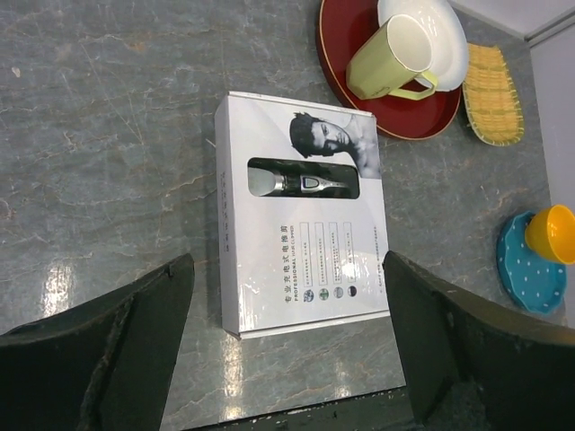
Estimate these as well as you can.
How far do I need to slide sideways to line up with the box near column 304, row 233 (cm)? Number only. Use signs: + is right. +1.5
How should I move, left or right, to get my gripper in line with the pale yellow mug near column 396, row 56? right
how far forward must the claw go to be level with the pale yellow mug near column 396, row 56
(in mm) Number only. 364
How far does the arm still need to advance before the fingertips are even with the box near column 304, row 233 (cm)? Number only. 16.5
